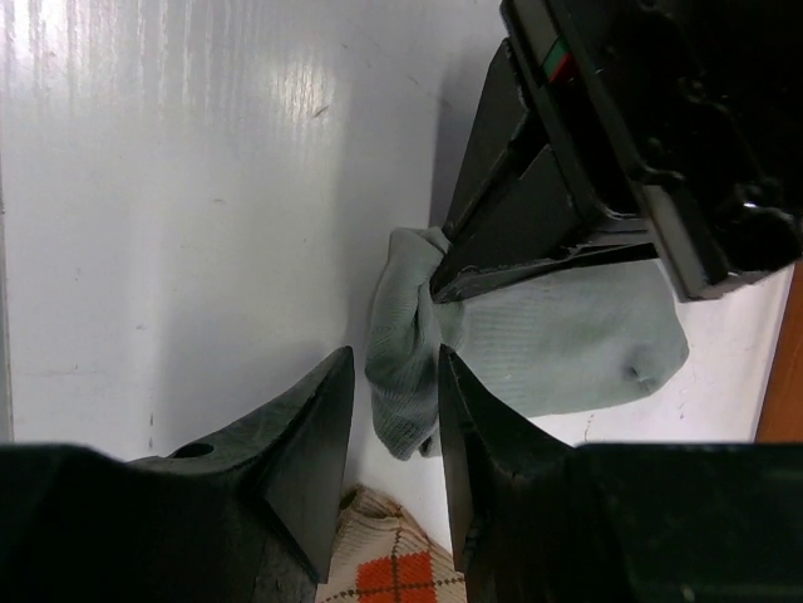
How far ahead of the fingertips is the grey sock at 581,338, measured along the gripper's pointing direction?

27 mm.

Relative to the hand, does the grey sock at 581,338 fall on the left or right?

Right.

